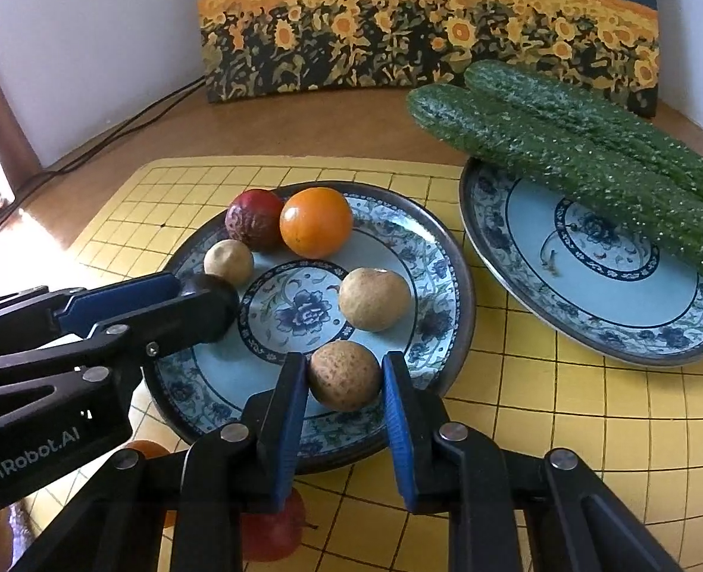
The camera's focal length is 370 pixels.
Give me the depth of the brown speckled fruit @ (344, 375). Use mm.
Approximately 107 mm.
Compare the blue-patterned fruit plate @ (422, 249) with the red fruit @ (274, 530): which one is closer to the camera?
The red fruit.
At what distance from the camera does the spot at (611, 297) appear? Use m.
Approximately 0.130 m.
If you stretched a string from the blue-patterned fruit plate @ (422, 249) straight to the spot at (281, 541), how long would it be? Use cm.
Approximately 12.4 cm.
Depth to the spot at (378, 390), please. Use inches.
Approximately 4.4 in.
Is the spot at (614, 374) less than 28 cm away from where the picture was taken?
Yes.
